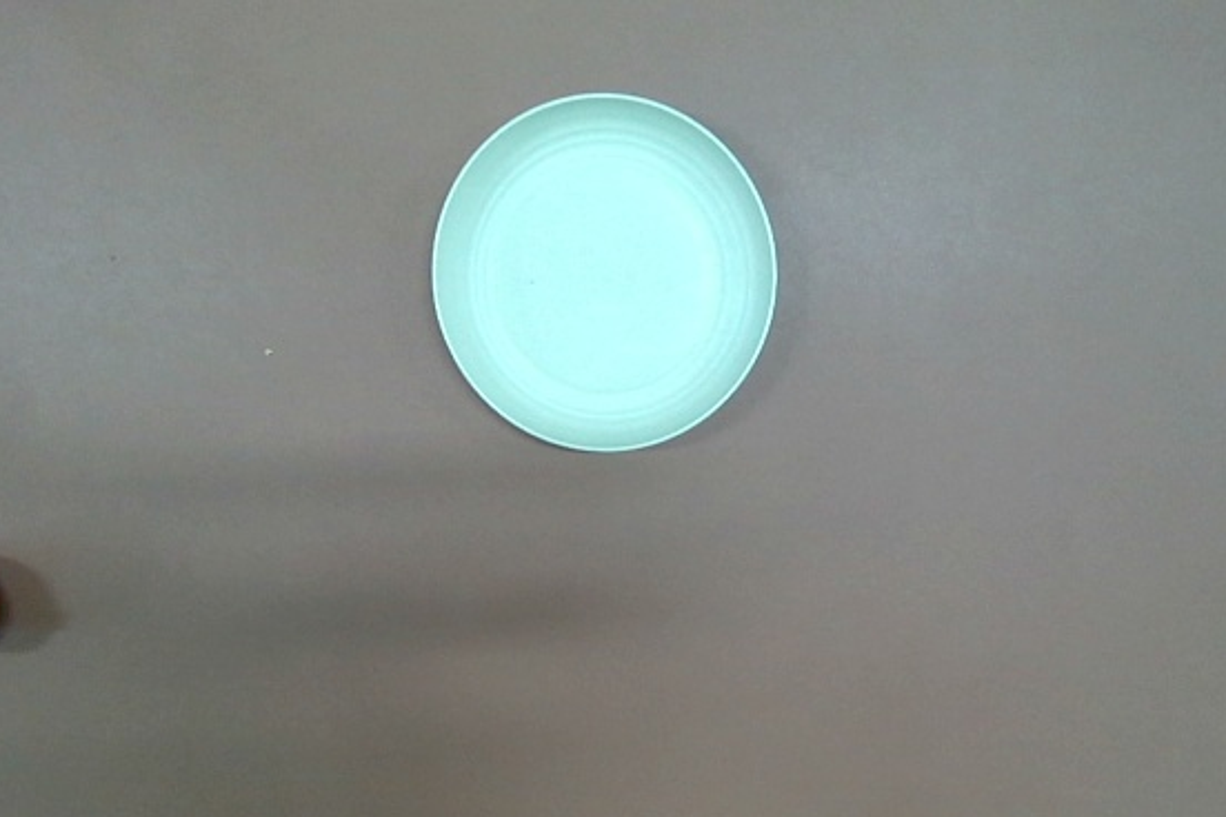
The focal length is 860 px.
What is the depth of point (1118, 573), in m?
0.621
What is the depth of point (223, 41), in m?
0.552
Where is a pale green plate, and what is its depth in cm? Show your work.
Position in the image: (605, 265)
Edge pixels: (605, 94), (605, 449)
Apparent size = 449 - 94 = 355 px
Physical size ≈ 22.4 cm
Depth = focal length * physical size / apparent size = 860 * 22.4 / 355 = 54.3 cm
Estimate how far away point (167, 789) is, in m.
0.679
